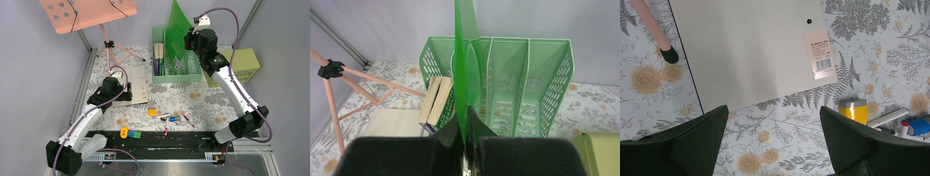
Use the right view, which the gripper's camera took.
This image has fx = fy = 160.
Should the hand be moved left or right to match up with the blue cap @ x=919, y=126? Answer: Right!
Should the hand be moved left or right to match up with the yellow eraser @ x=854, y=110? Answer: Right!
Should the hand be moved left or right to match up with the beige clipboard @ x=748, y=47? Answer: Left!
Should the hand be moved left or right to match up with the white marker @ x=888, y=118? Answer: Right!
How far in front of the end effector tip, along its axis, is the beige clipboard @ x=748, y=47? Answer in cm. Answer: 13.7 centimeters along the approach axis.
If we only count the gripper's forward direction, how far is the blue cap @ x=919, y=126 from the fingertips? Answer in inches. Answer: Around 2.1 inches to go.
